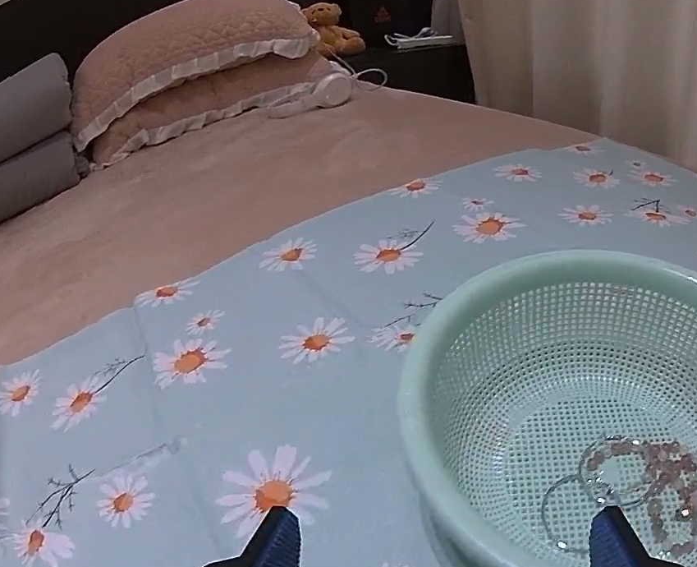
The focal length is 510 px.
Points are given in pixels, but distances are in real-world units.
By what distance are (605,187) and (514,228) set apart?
16.1 cm

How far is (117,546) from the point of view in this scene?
247mm

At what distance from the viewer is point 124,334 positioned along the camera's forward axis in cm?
43.7

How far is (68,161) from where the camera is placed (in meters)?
1.058

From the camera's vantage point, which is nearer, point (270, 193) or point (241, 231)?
point (241, 231)

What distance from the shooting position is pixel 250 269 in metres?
0.490

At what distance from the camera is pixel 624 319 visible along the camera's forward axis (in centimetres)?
27.5

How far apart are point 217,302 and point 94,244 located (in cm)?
34.6

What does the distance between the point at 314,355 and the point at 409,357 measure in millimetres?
142

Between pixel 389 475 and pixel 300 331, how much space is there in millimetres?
155

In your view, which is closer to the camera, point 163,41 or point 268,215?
point 268,215

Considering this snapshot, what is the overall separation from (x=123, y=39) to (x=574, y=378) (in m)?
1.333

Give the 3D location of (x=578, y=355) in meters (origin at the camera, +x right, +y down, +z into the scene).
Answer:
(0.145, 0.043, 0.295)

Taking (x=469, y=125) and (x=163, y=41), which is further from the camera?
(x=163, y=41)

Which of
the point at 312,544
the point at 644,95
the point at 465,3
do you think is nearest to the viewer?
the point at 312,544

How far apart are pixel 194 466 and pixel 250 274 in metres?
0.225

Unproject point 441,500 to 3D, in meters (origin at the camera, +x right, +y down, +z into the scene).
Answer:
(0.032, 0.078, 0.169)

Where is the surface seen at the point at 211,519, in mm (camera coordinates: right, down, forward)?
(-83, 128, 258)

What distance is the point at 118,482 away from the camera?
28.9cm

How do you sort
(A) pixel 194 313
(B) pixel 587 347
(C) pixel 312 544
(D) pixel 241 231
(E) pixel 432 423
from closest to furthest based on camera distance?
(E) pixel 432 423, (C) pixel 312 544, (B) pixel 587 347, (A) pixel 194 313, (D) pixel 241 231

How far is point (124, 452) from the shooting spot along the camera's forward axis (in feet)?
1.018

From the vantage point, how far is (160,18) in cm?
115.1

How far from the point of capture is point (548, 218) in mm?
480
